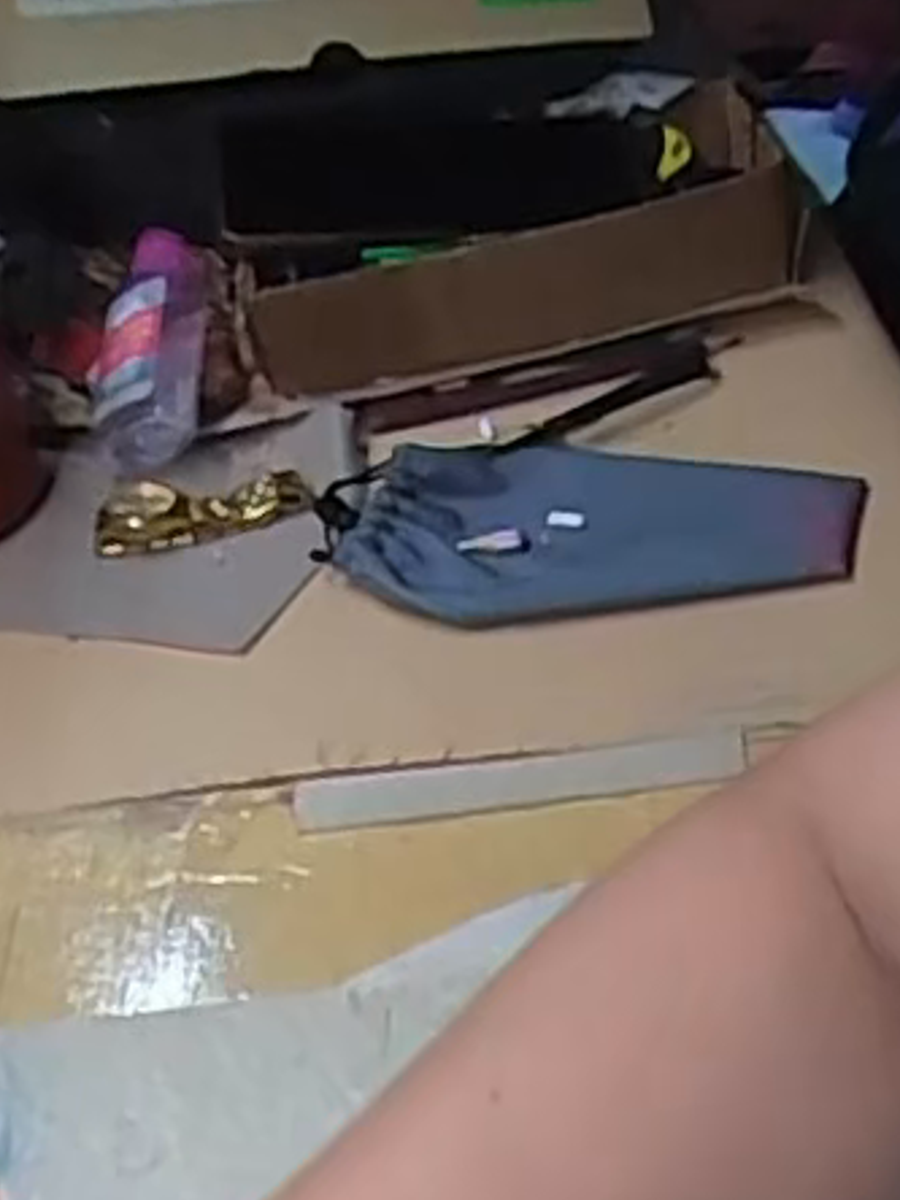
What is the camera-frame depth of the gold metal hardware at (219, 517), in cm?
57.8
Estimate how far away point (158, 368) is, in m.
0.604
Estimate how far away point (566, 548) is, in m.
0.547
